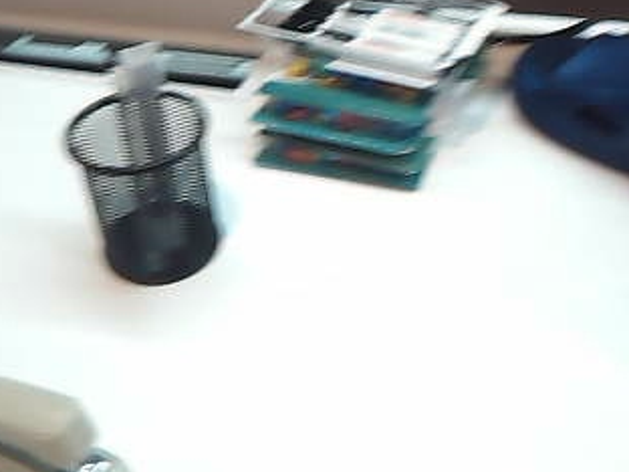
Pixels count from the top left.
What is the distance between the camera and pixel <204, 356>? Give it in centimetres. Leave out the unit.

55.2

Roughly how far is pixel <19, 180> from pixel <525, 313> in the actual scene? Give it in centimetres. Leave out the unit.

38.6

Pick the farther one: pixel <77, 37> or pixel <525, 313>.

pixel <77, 37>

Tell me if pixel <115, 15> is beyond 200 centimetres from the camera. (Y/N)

N

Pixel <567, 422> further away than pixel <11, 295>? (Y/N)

N

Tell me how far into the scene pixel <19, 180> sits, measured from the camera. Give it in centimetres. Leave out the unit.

69.3

